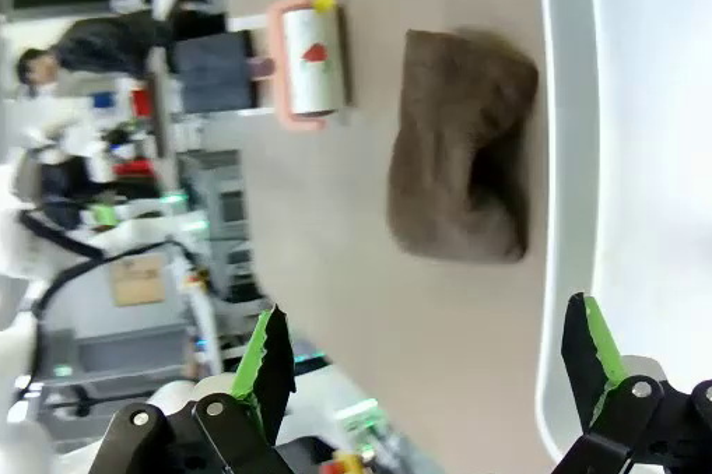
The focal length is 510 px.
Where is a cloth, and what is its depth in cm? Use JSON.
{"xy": [462, 168], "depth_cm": 31.2}
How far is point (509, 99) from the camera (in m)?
0.294
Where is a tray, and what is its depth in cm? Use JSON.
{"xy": [669, 97], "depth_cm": 20.2}
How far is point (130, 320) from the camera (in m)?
4.994
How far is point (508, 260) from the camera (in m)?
0.320
